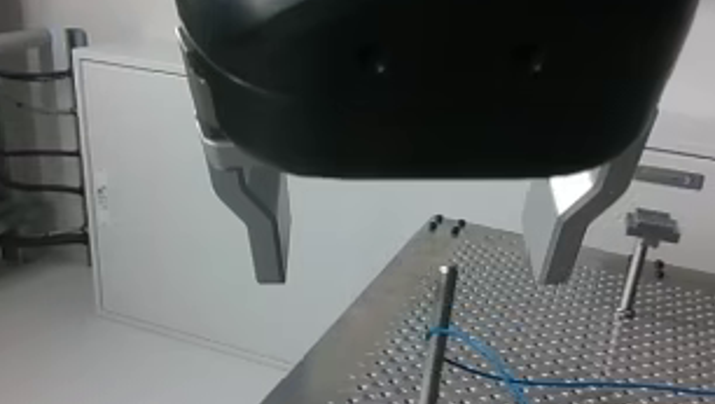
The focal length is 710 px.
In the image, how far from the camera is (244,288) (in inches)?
66.44

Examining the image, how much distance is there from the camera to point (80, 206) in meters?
2.098

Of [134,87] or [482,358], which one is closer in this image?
[482,358]

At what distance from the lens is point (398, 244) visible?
1495 mm

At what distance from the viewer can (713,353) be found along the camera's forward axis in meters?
0.660

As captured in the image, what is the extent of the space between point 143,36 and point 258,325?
2.684 ft

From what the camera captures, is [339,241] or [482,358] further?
[339,241]

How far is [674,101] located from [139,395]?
1309 millimetres

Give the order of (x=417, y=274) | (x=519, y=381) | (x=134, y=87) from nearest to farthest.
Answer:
(x=519, y=381)
(x=417, y=274)
(x=134, y=87)

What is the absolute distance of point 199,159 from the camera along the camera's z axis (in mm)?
1612

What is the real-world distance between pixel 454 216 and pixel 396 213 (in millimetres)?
125

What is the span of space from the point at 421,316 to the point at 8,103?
1.708 meters

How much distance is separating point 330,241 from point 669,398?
102.2 centimetres

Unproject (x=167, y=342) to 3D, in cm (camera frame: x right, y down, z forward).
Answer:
(-48.7, 35.9, 180.3)

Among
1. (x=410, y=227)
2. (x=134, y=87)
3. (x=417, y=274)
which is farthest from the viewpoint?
(x=134, y=87)

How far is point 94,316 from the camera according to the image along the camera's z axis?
6.235 feet

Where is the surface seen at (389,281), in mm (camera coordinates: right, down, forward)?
(34, 85, 751)

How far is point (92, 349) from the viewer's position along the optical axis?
175.9 cm

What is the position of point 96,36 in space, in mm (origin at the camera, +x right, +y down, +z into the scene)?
(-699, -444, 1933)

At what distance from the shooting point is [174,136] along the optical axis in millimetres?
1618

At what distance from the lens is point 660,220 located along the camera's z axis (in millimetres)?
653

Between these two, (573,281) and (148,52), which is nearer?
(573,281)

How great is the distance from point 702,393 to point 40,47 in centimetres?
190.0
